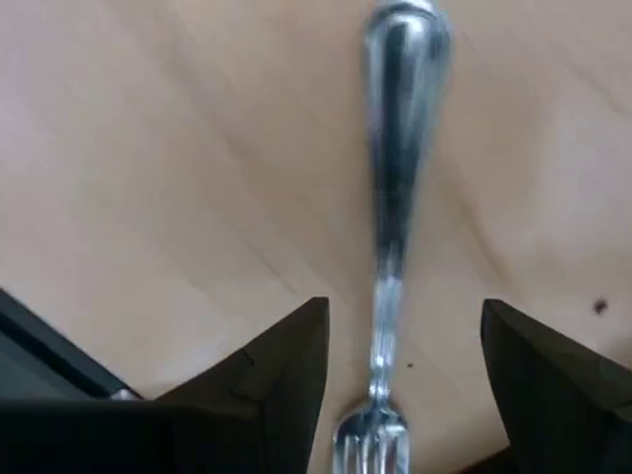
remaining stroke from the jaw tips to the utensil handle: 0.014 meters.
